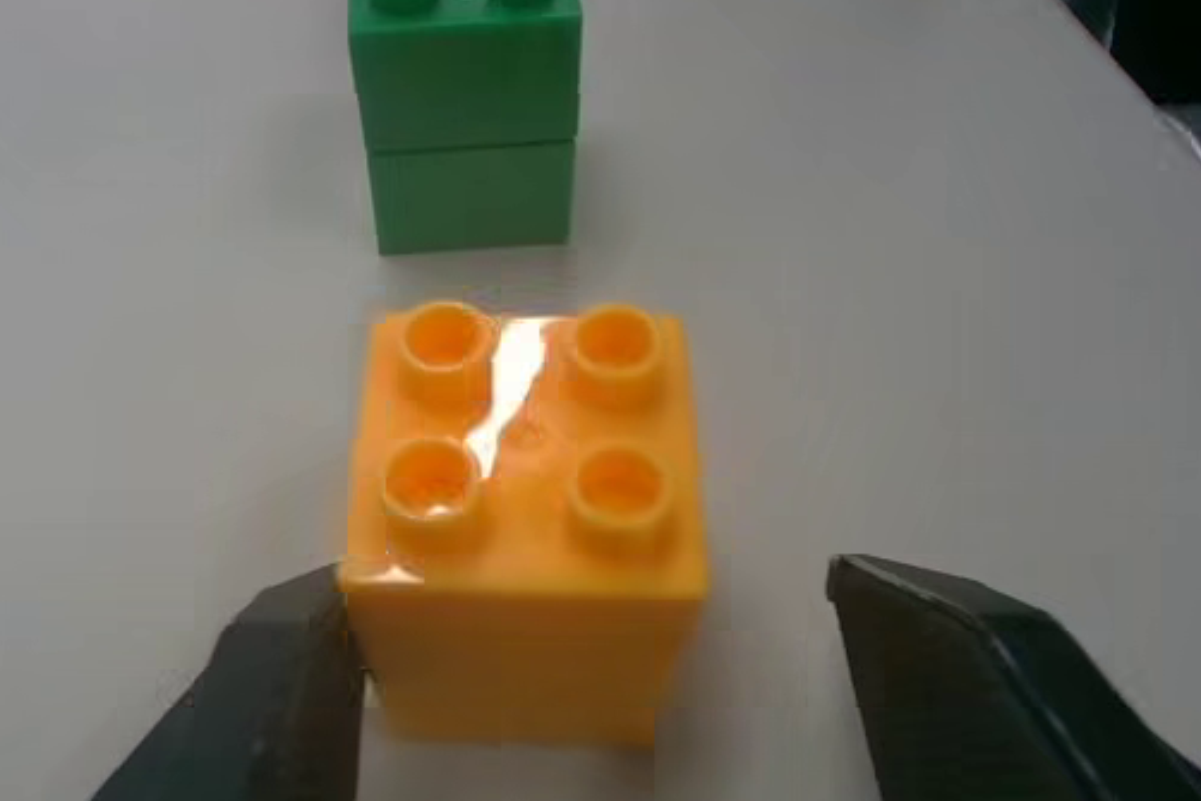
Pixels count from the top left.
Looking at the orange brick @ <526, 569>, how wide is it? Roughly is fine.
3 cm
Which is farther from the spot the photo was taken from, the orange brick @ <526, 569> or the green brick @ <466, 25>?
the green brick
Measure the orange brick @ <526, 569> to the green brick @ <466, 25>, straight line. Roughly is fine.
8 cm
